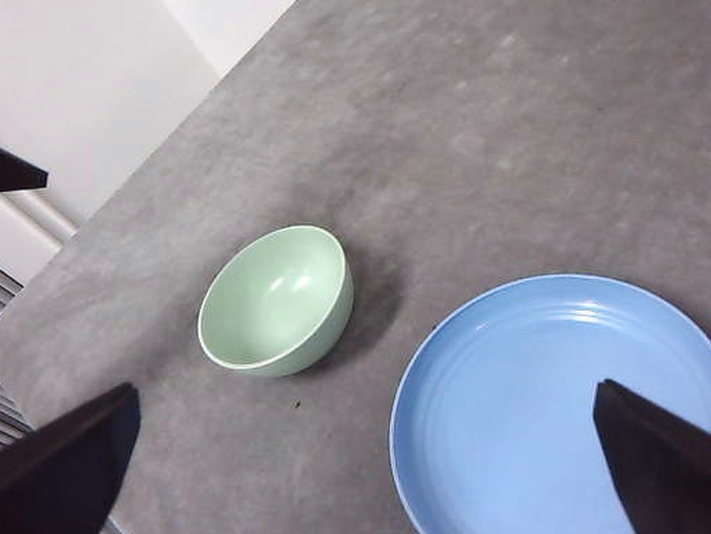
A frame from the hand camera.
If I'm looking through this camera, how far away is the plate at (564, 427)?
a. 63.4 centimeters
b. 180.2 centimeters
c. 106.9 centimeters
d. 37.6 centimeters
d
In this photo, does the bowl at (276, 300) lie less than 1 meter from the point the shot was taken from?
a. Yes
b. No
a
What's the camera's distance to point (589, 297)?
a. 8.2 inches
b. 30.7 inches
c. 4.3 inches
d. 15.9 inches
d
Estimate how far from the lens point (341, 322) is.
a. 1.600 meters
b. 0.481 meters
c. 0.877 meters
b
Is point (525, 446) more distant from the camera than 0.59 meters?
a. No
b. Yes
a
